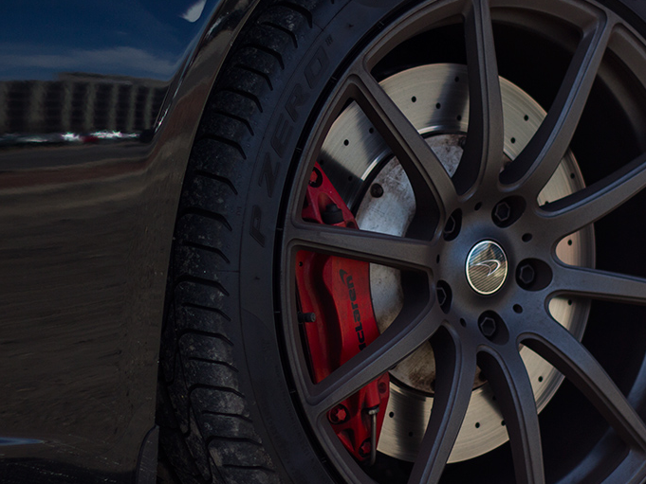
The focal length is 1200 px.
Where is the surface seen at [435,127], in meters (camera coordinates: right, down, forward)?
(0.18, -0.18, 1.85)

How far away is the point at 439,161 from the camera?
1.68 m

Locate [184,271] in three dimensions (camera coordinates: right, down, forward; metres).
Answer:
(-0.17, 0.04, 1.48)

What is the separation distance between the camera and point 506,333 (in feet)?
5.55

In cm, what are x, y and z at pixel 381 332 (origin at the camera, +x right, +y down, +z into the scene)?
(8, 13, 169)

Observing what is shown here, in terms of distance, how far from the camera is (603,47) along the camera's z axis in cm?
172

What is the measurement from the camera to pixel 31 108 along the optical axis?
1341mm

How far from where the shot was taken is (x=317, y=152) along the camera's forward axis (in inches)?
61.2

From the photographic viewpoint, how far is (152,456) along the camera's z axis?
57.8 inches

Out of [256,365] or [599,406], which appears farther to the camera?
[599,406]

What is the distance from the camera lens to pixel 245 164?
4.83 feet

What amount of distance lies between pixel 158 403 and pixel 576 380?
61cm

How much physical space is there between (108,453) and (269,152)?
16.1 inches

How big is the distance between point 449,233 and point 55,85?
0.58 meters

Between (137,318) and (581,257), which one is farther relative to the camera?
(581,257)

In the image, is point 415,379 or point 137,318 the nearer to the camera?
point 137,318

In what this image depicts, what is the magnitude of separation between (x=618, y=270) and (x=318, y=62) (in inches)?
30.1

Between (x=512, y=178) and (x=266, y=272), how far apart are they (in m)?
0.42

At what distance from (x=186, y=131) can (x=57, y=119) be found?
15 cm

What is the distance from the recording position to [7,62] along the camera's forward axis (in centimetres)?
133

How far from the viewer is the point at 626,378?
1.87 meters
